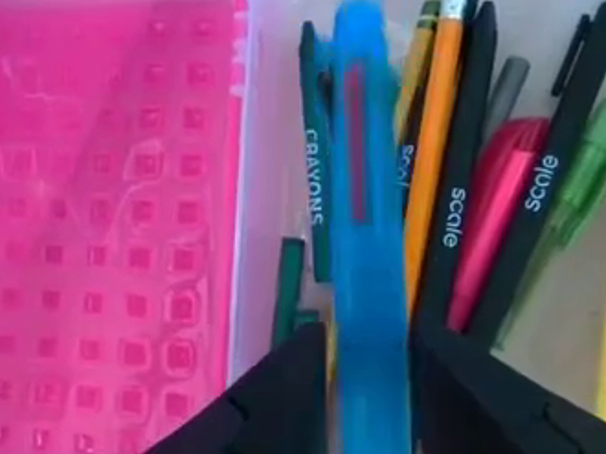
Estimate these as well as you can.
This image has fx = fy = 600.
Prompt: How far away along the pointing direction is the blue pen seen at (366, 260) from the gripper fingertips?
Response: 0.6 centimetres.

